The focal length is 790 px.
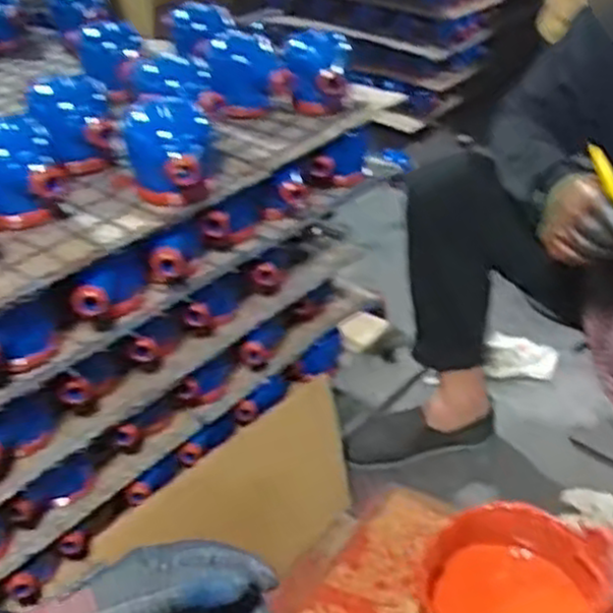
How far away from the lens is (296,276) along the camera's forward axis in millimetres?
1013

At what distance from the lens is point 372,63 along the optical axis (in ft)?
8.217

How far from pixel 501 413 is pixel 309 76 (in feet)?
2.559

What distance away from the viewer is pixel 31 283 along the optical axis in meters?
0.654

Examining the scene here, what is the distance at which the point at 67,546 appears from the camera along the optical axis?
0.861m

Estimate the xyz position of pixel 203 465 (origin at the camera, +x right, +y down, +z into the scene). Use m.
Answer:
(-0.125, 0.194, 0.970)

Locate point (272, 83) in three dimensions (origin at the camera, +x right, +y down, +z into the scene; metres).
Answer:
(-0.038, -0.257, 0.931)

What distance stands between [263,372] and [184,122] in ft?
1.224

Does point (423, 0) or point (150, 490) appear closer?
point (150, 490)

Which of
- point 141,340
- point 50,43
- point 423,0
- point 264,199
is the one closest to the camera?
point 141,340

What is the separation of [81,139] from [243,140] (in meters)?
0.172

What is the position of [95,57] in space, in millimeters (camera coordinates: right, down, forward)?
(-253, -299, 981)

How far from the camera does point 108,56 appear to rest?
38.34 inches

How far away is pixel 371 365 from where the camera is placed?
1.504 metres

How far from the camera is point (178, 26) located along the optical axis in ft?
3.466

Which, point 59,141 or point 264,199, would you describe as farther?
point 264,199

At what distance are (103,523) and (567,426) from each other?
0.834 meters

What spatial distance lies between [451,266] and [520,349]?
38.2 cm

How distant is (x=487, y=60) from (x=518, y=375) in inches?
50.15

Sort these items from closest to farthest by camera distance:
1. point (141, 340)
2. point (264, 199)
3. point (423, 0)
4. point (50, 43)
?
point (141, 340)
point (264, 199)
point (50, 43)
point (423, 0)

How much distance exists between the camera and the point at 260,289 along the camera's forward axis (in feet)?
3.212

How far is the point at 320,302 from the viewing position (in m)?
1.140
